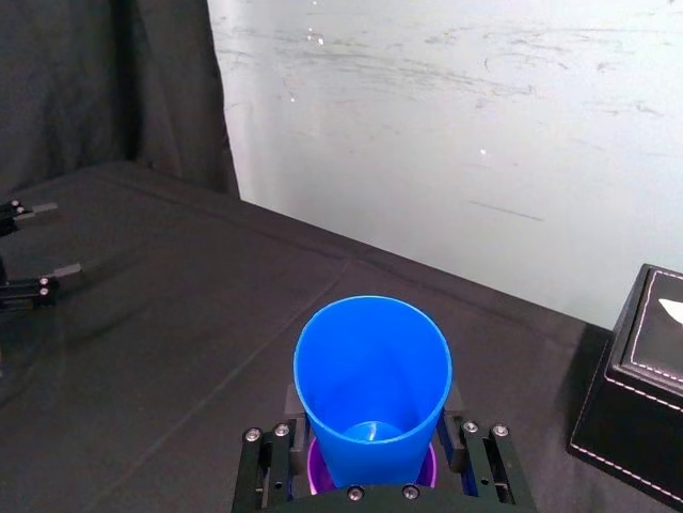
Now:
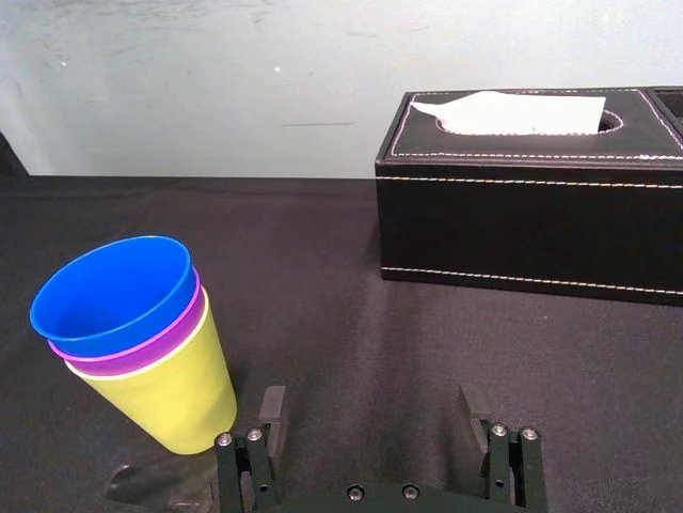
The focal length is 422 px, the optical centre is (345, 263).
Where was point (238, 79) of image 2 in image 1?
[441, 150]
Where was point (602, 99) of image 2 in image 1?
out of view
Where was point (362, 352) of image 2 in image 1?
out of view
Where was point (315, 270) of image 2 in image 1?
[496, 411]
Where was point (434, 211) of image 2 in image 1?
[659, 429]
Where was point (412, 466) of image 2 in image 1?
out of view
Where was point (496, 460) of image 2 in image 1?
on the gripper
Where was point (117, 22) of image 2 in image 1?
[350, 79]
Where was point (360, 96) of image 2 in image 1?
[560, 198]
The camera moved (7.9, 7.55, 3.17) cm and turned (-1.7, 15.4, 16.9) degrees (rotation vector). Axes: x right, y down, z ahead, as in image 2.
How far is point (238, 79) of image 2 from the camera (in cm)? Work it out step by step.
Same point in image 1: (441, 150)
Lens distortion: small
Corrected for the turn = (441, 150) rotated by (1.7, -15.4, -16.9) degrees = (289, 132)
Parallax in y = 132 - 79 = 53 px
Pixels from centre = 132 - 263 = -131 px
Depth = (focal length * move down - pixels from centre * move ahead) / parallax = (422 * 7.55 - (-131) * 3.17) / 53 = (3186.1 - (-415.27)) / 53 = 3601.37 / 53 = 68.0 cm
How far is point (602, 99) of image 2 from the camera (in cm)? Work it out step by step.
Same point in image 1: out of view, so can't triangulate
Depth ≈ 24.8 cm
